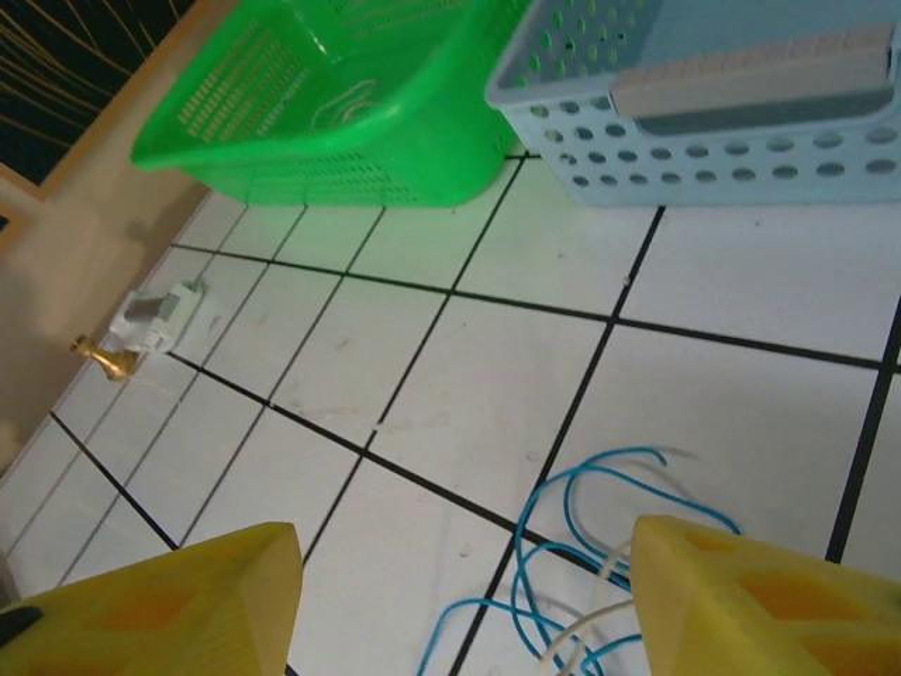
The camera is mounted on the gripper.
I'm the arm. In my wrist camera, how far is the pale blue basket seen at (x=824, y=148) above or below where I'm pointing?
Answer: Estimate: 0.047 meters up.
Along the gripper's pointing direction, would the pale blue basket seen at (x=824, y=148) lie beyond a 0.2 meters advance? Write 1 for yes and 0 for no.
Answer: 0
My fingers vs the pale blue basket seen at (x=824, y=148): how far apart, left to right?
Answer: It's 0.129 meters to the right.
